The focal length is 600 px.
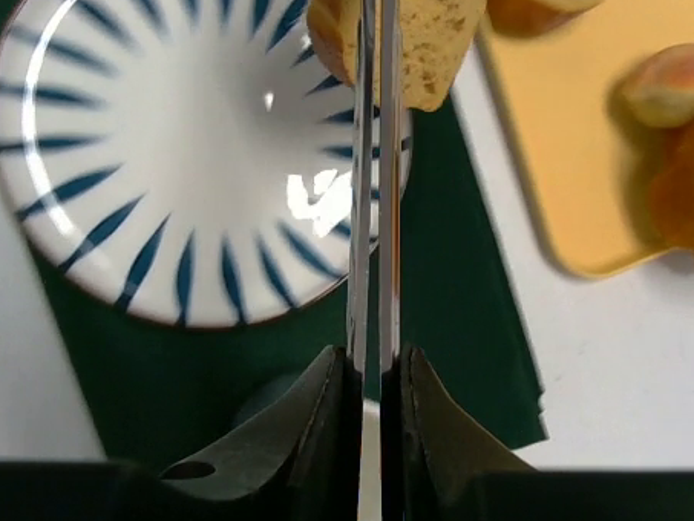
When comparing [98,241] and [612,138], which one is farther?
[612,138]

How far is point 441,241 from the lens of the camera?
13.20 inches

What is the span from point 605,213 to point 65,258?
0.313m

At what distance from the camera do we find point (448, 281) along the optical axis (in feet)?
1.099

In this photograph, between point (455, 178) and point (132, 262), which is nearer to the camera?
point (132, 262)

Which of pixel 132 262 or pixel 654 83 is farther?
pixel 654 83

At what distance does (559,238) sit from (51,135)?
0.288 metres

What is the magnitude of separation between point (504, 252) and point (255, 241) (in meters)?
0.152

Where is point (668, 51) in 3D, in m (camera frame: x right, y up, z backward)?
(0.197, 0.128, -0.355)

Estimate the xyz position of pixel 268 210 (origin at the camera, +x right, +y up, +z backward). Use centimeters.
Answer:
(-4.1, 2.6, -32.4)

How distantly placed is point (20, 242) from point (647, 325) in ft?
1.230

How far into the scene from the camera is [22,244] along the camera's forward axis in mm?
315

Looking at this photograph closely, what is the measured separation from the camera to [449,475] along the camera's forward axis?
0.070 m

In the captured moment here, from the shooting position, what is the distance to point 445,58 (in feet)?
0.738

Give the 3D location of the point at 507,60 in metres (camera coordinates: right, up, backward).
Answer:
(0.099, 0.122, -0.366)

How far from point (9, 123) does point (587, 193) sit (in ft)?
1.055

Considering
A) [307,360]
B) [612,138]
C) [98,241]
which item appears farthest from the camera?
[612,138]

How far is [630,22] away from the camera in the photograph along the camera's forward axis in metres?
0.385

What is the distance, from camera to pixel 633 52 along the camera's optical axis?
0.385 meters

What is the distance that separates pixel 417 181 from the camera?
0.335 m

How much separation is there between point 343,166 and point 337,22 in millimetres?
125

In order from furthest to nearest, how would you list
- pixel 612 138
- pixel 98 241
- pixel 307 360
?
pixel 612 138 → pixel 307 360 → pixel 98 241

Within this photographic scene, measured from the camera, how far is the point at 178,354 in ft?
1.039
